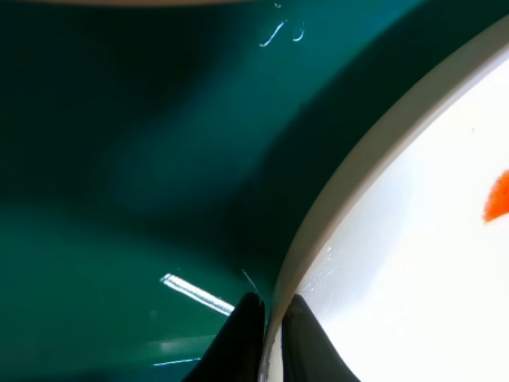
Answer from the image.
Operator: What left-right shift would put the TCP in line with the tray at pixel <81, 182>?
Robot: 4.0cm to the left
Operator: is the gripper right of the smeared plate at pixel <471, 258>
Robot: Nope
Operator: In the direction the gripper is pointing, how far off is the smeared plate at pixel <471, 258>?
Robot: 2.1cm
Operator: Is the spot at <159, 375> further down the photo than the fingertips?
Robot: Yep
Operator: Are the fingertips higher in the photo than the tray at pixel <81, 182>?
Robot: Nope
